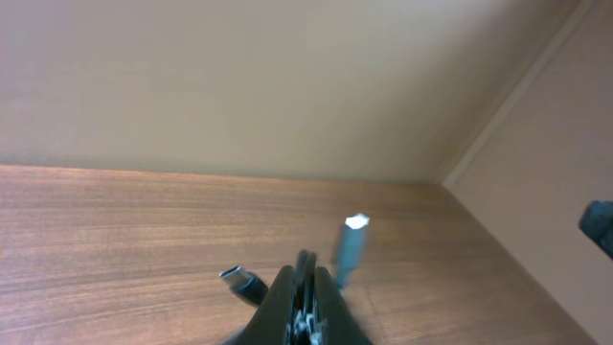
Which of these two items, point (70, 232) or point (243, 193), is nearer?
point (70, 232)

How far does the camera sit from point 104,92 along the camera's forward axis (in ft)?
1.603

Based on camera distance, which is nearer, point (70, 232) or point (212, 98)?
point (70, 232)

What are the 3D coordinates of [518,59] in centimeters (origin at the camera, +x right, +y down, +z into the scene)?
(51.6, -27.6, 74.8)

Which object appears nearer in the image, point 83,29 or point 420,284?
point 83,29

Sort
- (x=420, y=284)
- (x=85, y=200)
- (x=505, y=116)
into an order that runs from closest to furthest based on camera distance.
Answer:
1. (x=85, y=200)
2. (x=420, y=284)
3. (x=505, y=116)

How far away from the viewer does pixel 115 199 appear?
0.508 m

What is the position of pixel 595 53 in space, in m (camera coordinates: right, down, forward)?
(0.619, -0.257, 0.660)

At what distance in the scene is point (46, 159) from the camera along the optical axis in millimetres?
520

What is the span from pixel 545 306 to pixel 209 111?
0.811 meters

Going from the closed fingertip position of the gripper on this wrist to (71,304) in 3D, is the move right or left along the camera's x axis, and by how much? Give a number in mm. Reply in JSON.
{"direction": "left", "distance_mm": 281}

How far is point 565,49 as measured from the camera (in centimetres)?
70.5

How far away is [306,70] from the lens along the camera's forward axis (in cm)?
58.4

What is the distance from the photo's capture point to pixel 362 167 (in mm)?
806

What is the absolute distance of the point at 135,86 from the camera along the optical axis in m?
0.500

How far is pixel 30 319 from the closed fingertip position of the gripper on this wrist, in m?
0.415

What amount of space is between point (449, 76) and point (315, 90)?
32.8 centimetres

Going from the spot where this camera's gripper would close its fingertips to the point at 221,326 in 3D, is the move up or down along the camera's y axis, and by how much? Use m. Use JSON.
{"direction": "down", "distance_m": 0.168}

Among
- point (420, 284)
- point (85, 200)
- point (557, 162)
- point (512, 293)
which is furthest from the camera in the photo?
point (557, 162)

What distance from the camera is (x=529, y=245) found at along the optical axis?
0.750 meters

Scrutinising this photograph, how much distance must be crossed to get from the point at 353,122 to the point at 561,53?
1.682 feet

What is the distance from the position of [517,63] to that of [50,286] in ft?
3.288

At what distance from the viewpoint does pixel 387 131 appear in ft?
2.475

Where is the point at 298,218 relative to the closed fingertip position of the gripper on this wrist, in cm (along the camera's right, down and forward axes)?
(-1.6, 5.6, 53.0)

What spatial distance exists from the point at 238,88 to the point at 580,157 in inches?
29.23

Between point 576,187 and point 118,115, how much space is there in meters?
0.934

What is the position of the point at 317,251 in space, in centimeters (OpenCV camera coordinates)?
(1.9, 14.4, 57.1)
